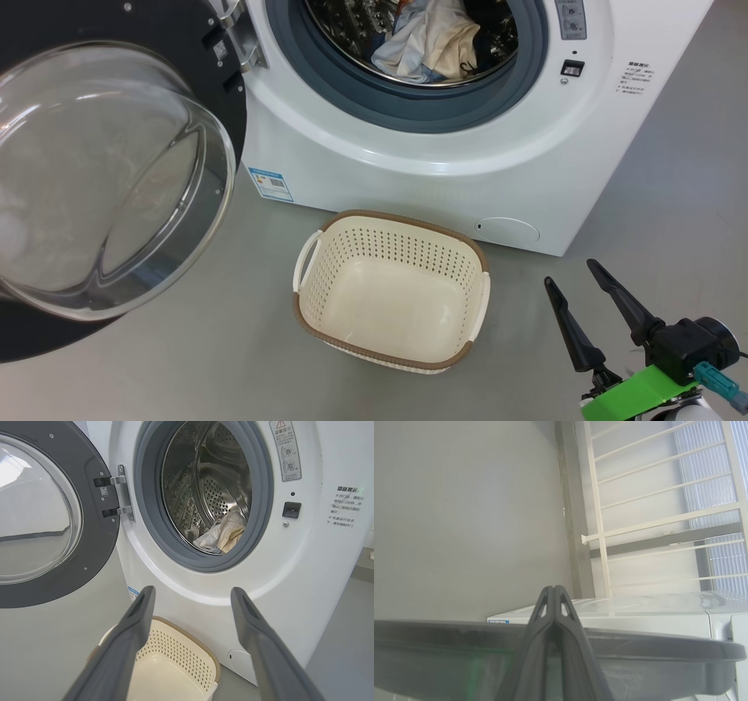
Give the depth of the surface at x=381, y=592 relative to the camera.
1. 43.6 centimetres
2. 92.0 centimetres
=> 1. 43.6 centimetres
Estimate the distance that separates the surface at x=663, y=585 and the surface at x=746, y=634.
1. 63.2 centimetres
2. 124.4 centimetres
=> 1. 63.2 centimetres
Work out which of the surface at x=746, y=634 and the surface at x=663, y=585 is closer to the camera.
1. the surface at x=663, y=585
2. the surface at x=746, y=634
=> 2. the surface at x=746, y=634
